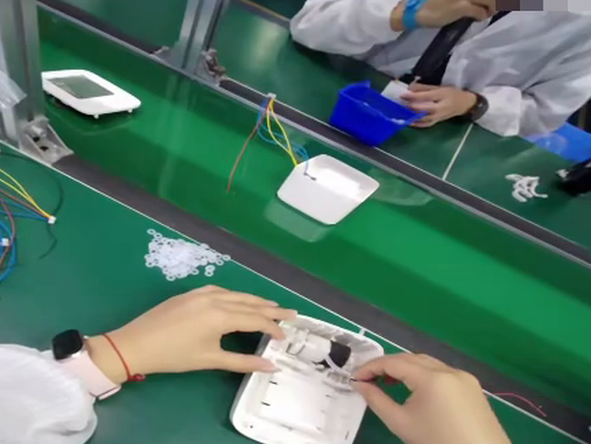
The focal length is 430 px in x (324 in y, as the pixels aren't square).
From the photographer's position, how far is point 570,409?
1.534 ft

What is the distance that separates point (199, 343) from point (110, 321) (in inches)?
3.98

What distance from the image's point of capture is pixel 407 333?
448mm

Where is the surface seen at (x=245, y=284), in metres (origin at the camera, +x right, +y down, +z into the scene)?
(-0.050, 0.081, 0.410)

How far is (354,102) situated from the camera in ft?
2.14

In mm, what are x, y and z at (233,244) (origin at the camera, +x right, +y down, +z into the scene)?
(-64, 30, 433)

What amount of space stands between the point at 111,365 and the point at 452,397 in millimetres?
214

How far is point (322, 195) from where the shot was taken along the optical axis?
0.54 m

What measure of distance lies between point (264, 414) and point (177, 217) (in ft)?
0.86

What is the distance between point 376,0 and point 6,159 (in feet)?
2.17

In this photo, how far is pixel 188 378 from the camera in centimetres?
30.2

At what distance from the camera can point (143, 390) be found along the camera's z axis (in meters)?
0.29

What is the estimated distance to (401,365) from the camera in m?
0.29

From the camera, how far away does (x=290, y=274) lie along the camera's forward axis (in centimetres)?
43.3

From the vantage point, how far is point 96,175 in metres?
0.45

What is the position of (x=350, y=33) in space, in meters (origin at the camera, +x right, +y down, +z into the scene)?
(0.080, -0.408, 0.816)
